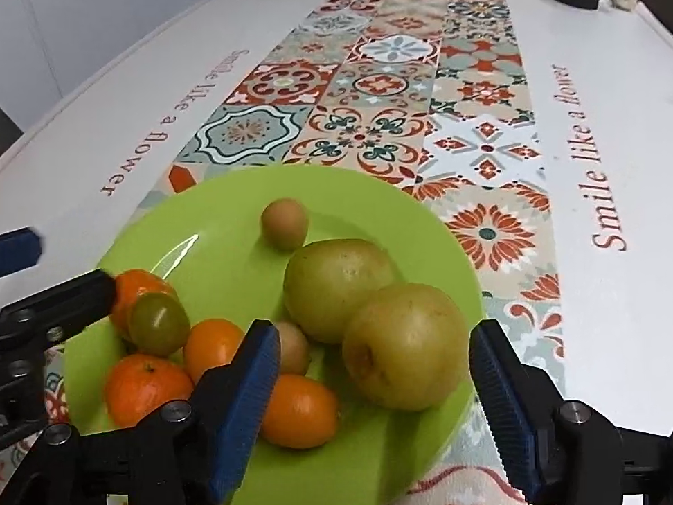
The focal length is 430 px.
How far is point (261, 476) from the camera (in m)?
0.146
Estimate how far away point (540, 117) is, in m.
0.349
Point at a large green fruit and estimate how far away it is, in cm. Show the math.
Position in the image: (327, 276)
Edges: (295, 321), (367, 241)
Span in the image = sqrt((367 - 295)^2 + (321 - 241)^2) = 108 px
Physical span ≈ 4.7 cm
Depth = focal length * physical span / span in the image = 430 * 4.7 / 108 = 18.7 cm
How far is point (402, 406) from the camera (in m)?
0.149
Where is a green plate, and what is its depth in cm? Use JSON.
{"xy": [201, 239], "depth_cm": 24.7}
